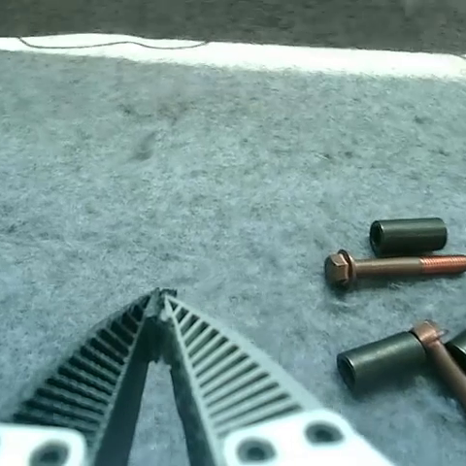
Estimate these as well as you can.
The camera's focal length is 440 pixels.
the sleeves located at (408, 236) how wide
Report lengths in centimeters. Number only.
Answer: 1.9
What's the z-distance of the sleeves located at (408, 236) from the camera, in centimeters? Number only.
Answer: 22.9
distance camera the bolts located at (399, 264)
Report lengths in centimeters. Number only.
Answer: 22.5
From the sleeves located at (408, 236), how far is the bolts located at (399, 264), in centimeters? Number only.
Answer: 1.6
